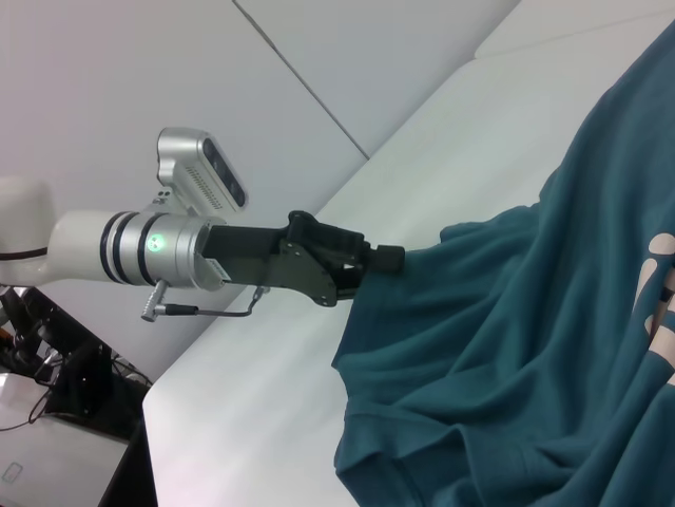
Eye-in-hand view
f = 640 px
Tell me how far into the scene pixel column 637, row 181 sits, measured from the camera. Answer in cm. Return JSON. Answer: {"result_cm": 38.9}
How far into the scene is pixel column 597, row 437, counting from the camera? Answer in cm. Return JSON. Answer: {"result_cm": 27.4}
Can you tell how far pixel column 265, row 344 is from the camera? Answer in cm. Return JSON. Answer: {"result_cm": 64.6}
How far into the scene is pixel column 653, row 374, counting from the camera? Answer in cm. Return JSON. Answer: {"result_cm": 27.4}
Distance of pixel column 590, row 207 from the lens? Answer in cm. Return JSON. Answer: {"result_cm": 39.6}
